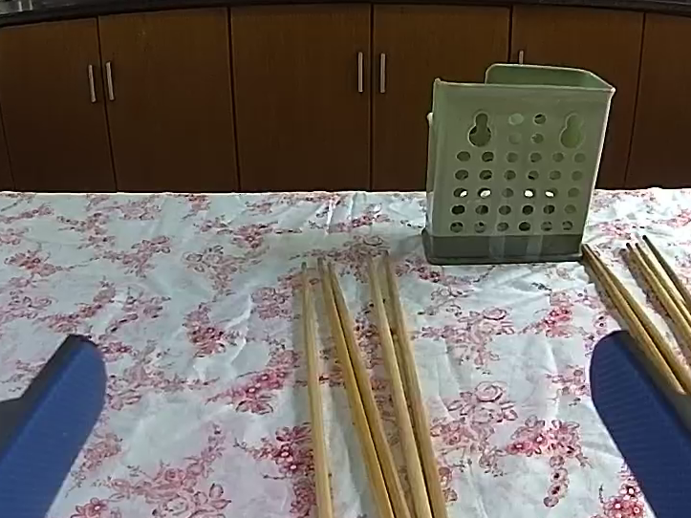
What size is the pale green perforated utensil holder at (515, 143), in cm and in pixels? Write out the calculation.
Real size ~ 15.7 cm
Edges: (514, 260), (523, 65)
Size in pixels = sqrt((523 - 514)**2 + (260 - 65)**2) = 195 px
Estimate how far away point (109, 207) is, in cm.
54.4
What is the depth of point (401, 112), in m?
1.629
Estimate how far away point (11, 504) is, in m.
0.070
